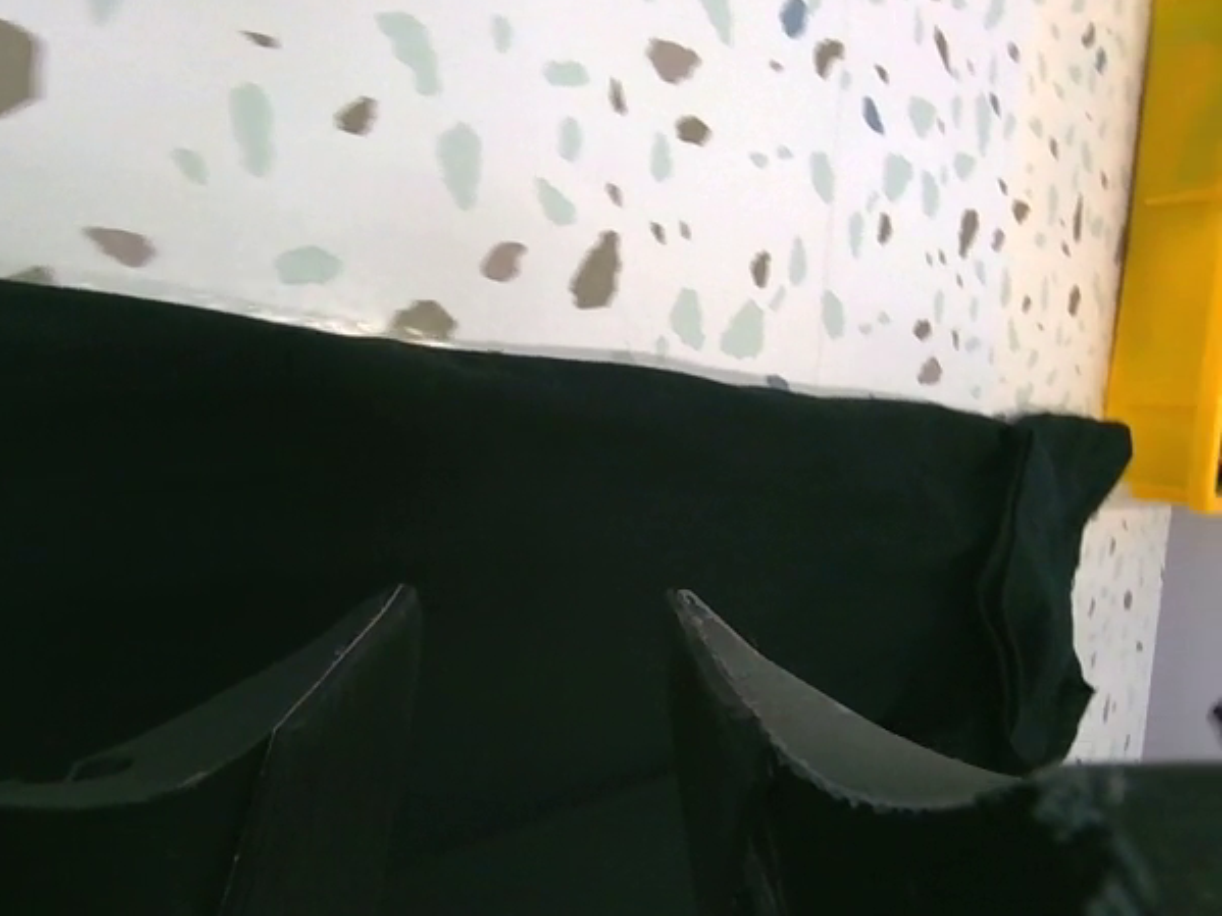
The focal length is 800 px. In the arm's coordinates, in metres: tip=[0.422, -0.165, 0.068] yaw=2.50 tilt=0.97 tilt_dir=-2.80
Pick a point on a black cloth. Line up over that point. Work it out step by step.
Black cloth: pixel (164, 490)
Where the gripper would land: (410, 561)
Offset right in the picture ≈ -0.053 m
Offset up in the picture ≈ 0.021 m
Picture right, in the arm's axes = (cos(yaw), sin(yaw)) = (cos(2.50), sin(2.50)) = (-0.801, 0.598)
Picture up, in the arm's axes = (-sin(yaw), cos(yaw)) = (-0.598, -0.801)
Move = offset right × picture right + offset up × picture up = -0.053 × (-0.801, 0.598) + 0.021 × (-0.598, -0.801) = (0.030, -0.049) m
Target = tip + move = (0.422, -0.165) + (0.030, -0.049) = (0.452, -0.214) m
Distance to move = √(0.030² + (-0.049)²) = 0.057 m
Lined up before the move (within 0.02 m)? 0.057 ≥ 0.02, so no
